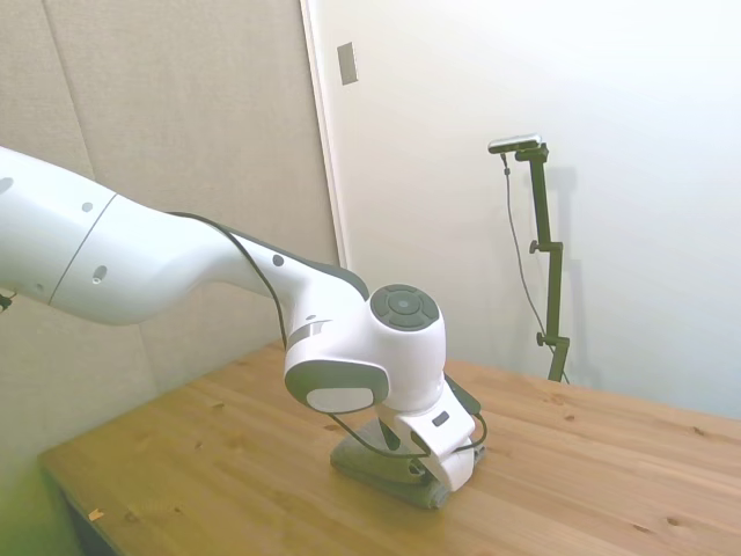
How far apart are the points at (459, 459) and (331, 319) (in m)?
0.219
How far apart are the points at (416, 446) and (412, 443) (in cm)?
0.7
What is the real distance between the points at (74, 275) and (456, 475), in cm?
43.7
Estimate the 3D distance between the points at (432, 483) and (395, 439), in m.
0.096
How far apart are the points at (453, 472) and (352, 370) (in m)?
0.184
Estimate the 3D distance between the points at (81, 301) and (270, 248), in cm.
20.1
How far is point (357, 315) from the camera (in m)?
0.463
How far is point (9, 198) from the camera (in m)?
0.327
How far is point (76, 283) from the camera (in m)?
0.350
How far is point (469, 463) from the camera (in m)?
0.535
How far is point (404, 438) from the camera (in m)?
0.603
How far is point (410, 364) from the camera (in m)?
0.460
